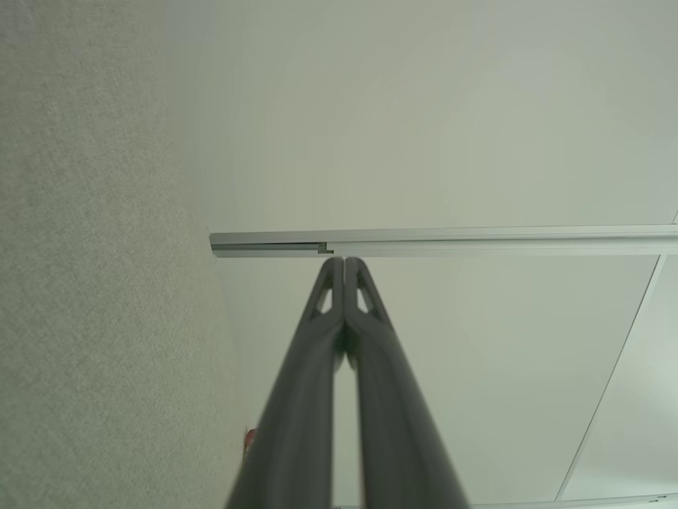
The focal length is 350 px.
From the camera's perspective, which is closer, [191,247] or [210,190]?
[191,247]

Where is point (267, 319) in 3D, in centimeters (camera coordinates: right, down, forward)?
(-17.6, 16.1, 87.1)

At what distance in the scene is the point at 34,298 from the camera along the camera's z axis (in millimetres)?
178

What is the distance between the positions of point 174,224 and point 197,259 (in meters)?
0.066

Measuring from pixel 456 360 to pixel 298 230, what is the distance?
55.4 cm

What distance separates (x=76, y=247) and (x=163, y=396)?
153 mm

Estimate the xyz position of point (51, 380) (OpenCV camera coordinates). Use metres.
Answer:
(-0.154, 0.068, 0.188)

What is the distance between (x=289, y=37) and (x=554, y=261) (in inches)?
28.42

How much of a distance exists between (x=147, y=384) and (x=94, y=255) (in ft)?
0.368

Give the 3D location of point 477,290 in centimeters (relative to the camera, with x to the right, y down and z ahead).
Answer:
(32.9, 8.4, 81.4)

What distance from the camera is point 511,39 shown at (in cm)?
55.9

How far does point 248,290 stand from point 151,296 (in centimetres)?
55.4

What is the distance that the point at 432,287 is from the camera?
0.813m

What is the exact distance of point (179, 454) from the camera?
0.320 meters

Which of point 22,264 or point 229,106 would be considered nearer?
point 22,264

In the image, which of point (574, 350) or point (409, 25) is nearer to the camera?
point (409, 25)

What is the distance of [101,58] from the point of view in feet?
0.755

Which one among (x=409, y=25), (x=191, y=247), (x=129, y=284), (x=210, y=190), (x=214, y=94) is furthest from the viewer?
(x=210, y=190)

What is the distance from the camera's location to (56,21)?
19.1 centimetres

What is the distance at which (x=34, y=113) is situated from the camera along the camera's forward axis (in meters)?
0.178

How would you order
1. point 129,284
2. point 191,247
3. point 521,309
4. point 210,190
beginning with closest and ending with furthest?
point 129,284 → point 191,247 → point 210,190 → point 521,309

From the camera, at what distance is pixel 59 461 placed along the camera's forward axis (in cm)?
19.1

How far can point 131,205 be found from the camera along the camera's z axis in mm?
261
